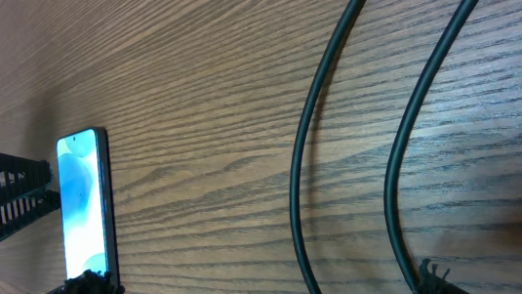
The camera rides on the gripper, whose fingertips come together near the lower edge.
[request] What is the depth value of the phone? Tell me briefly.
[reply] 262 mm from the camera.
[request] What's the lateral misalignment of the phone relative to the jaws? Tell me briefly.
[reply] Probably 147 mm left.
